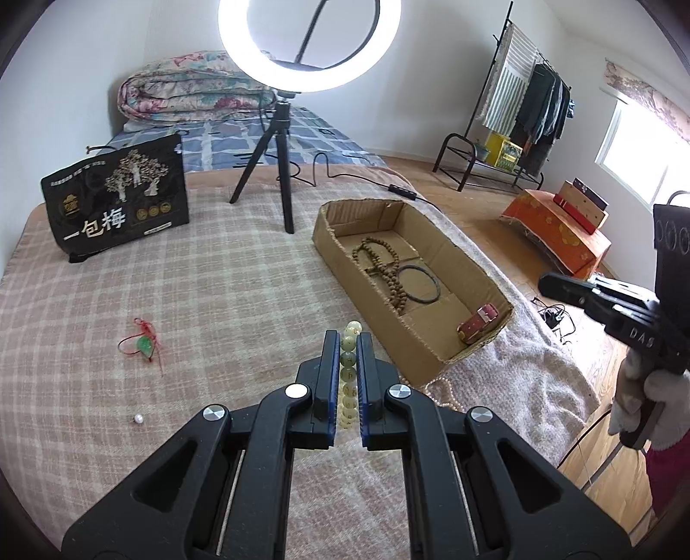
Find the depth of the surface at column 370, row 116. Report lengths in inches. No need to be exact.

65 inches

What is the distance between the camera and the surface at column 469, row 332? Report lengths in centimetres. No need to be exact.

28 centimetres

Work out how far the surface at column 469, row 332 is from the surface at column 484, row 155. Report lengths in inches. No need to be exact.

81 inches

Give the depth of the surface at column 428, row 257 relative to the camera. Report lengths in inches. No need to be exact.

16 inches

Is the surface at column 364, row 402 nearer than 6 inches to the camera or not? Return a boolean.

true

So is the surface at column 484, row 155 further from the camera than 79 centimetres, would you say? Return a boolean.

true

